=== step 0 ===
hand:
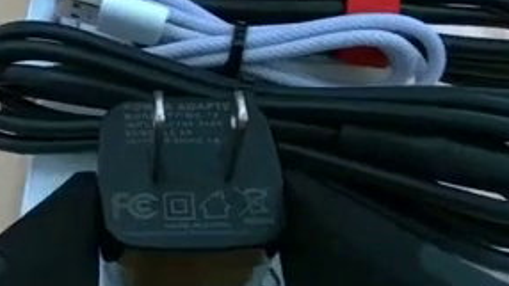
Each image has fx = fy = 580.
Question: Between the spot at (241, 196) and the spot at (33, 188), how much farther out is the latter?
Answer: 3.9 centimeters.

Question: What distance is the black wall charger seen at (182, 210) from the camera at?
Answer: 9.5 centimeters.

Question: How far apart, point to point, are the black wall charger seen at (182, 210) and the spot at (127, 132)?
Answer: 1.8 centimeters.

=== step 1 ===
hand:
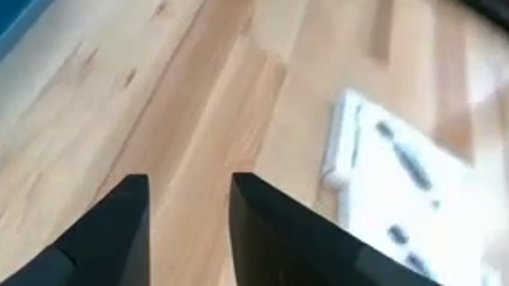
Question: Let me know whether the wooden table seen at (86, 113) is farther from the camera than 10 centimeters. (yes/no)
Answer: Yes.

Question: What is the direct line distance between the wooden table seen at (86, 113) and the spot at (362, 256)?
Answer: 25.6 centimeters.

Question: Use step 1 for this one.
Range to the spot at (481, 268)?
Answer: 41.7 centimeters.

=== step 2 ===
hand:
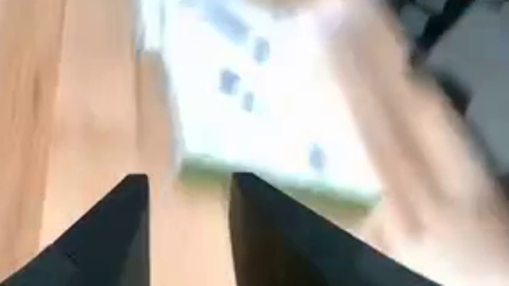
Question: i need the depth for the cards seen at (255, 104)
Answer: 34.4 centimeters.

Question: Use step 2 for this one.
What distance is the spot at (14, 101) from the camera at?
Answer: 25.7 centimeters.

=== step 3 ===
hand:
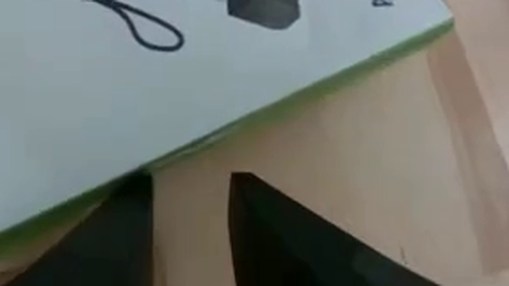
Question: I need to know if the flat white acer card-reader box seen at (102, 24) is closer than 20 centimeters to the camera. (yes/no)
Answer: Yes.

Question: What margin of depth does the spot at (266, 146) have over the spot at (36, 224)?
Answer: 2.5 centimeters.

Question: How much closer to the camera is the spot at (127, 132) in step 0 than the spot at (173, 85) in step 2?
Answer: 21.5 centimeters.

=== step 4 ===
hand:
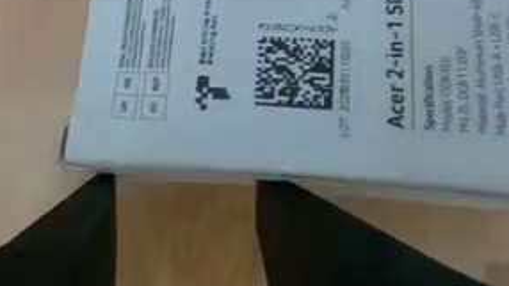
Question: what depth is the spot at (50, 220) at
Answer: 8.1 centimeters.

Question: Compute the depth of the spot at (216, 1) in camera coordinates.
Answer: 10.6 centimeters.

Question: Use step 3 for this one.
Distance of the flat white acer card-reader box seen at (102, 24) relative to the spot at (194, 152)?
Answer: 3.1 centimeters.

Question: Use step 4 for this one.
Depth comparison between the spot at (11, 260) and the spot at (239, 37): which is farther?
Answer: The spot at (239, 37).

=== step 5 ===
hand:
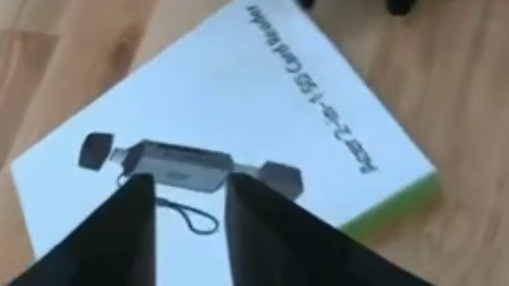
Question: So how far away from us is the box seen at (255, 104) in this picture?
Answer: 18.3 centimeters.

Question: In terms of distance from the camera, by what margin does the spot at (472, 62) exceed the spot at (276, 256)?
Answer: 10.0 centimeters.

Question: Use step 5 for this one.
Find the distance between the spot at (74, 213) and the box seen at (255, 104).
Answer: 7.3 centimeters.

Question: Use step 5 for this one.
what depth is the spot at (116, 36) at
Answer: 23.0 centimeters.

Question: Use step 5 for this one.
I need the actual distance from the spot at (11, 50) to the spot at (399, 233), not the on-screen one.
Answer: 18.3 centimeters.

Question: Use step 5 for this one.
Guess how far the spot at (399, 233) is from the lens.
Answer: 17.0 centimeters.

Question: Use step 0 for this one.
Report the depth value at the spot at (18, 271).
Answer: 6.6 centimeters.

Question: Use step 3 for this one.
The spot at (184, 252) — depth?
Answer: 11.4 centimeters.

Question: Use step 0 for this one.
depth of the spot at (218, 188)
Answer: 9.8 centimeters.

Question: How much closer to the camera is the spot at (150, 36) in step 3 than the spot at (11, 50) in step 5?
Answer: 14.1 centimeters.

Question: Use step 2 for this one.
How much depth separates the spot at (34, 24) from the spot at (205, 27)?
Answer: 6.9 centimeters.

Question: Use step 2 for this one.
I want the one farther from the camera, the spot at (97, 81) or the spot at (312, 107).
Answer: The spot at (312, 107).

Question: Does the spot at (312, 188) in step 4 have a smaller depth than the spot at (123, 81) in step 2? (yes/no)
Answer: Yes.

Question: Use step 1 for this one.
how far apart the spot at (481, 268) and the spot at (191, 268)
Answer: 21.6 centimeters.

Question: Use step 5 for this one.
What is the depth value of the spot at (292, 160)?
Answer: 17.2 centimeters.

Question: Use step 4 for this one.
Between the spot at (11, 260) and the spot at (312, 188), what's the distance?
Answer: 5.5 centimeters.

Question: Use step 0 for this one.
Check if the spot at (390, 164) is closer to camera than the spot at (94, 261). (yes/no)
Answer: No.

